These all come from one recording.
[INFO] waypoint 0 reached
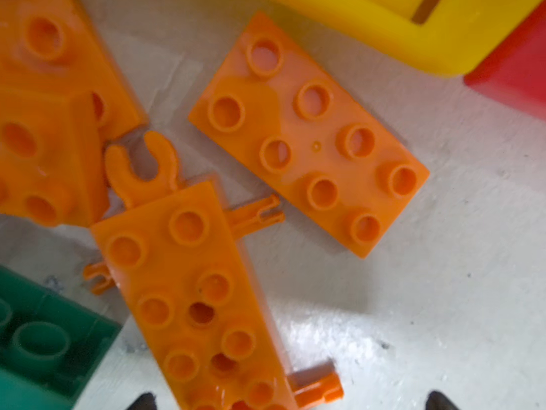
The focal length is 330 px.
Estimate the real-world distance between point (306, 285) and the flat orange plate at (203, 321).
3.6 cm.
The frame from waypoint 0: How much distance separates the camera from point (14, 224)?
10.0 cm.
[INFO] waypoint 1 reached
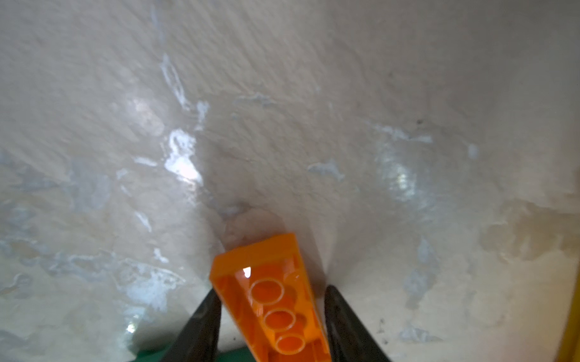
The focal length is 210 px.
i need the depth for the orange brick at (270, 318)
8.5 cm.
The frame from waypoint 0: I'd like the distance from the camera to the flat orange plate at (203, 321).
9.2 cm.
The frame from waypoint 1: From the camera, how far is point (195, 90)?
5.8 cm.
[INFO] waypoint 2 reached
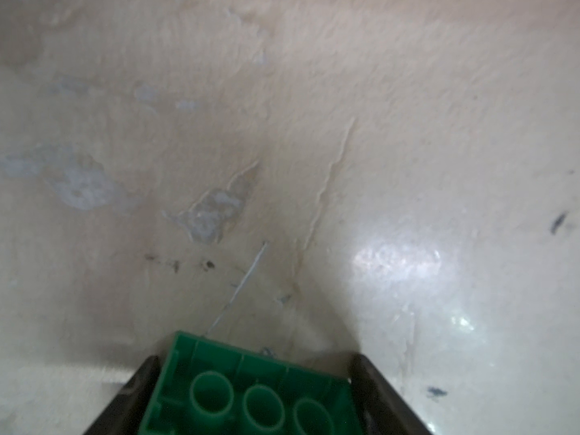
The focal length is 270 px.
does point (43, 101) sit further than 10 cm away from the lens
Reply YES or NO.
NO.
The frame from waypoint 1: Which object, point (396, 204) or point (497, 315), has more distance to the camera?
Point (497, 315).
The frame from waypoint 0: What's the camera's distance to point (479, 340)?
12.1 cm.
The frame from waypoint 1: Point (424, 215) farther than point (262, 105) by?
2.4 cm.
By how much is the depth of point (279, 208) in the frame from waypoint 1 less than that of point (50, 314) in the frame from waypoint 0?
2.6 cm.
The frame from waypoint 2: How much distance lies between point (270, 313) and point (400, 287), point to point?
4.2 cm.
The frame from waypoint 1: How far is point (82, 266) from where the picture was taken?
7.8 cm.
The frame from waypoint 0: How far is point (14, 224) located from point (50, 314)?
2.6 cm.
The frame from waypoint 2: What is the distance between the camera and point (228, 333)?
9.3 cm.
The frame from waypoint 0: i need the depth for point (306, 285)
11.1 cm.
